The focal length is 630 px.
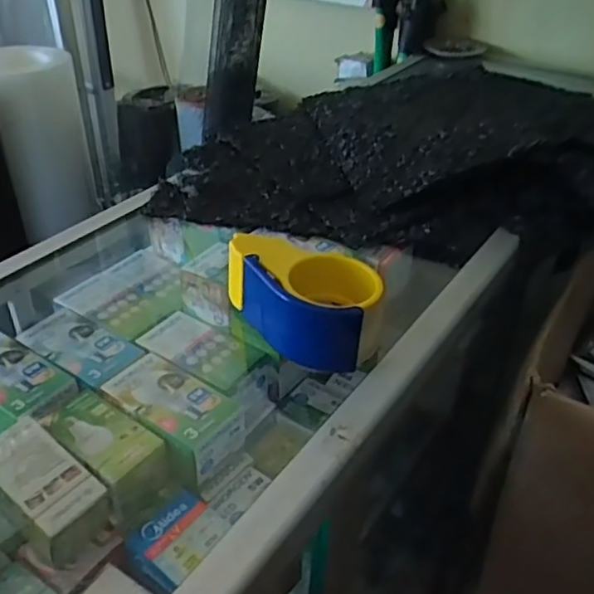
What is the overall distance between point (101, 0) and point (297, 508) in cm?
186.3

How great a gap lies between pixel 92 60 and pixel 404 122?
1.406 meters

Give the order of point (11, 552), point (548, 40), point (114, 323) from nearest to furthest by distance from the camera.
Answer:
point (11, 552)
point (114, 323)
point (548, 40)

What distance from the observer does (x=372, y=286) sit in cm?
50.6

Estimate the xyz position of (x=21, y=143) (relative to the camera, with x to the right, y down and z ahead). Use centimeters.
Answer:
(-65.8, -36.5, 151.4)

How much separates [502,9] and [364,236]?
101.4 cm

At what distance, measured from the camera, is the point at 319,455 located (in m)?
0.422

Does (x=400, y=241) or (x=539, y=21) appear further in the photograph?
(x=539, y=21)

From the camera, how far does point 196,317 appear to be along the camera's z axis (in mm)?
658

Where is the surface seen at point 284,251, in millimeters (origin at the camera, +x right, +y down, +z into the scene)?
(-10, -37, 517)

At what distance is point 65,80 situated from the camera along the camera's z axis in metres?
1.518

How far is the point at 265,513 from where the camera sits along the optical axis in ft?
1.252

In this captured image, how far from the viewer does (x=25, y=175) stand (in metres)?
1.539

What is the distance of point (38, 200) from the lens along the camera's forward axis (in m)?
1.565

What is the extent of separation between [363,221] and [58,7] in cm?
151.3

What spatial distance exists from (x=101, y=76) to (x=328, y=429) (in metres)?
1.770

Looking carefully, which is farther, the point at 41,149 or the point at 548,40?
the point at 41,149

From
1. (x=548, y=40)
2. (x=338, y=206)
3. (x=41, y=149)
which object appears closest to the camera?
(x=338, y=206)

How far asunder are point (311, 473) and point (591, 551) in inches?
13.39

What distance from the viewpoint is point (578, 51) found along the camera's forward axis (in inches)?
50.23

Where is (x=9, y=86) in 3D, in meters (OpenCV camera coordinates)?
(-0.661, -0.484, 1.459)

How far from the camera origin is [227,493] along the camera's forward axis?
55.7 cm

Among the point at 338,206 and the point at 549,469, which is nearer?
the point at 549,469
